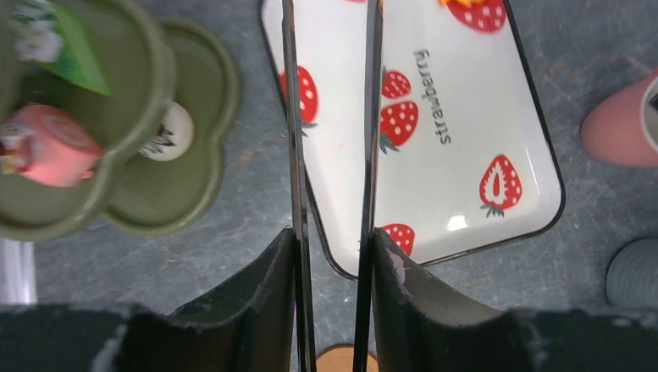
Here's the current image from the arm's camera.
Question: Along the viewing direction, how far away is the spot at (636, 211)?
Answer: 39.0 cm

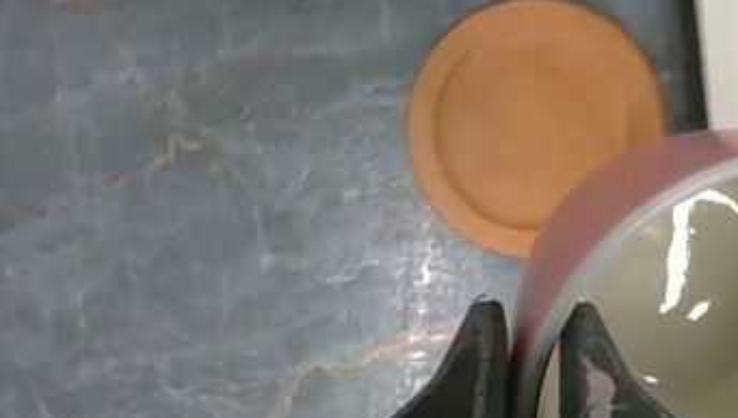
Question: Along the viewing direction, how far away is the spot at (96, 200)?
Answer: 36.4 cm

